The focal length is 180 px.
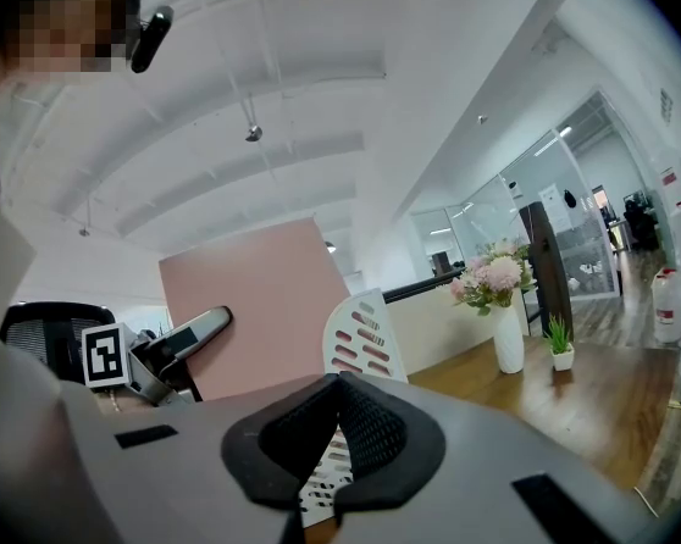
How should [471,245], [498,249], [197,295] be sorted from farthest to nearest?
[471,245], [498,249], [197,295]

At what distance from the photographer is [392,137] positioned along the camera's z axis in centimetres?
211.5

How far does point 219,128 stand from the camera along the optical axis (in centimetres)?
186.3

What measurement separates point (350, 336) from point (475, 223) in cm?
439.2

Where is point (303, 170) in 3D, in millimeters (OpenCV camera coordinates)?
(-714, -1969, 3292)

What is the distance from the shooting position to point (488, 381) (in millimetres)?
341

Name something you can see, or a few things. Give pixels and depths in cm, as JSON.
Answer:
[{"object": "holder", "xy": [365, 332], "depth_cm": 23.9}, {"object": "folder", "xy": [253, 309], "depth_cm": 21.9}]

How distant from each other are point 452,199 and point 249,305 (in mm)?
4379

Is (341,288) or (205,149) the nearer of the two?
(341,288)

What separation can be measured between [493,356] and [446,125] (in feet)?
6.018

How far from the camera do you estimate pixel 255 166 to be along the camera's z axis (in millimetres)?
2859

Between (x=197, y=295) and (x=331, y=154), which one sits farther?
(x=331, y=154)

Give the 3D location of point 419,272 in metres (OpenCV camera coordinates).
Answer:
(1.437, 0.002, 3.210)

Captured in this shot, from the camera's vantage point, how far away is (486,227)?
311.2 cm

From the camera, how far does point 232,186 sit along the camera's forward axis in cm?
305.2

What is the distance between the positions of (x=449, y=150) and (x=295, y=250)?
2085 millimetres

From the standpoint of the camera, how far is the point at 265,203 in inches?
152.02

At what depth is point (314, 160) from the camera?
3119 mm
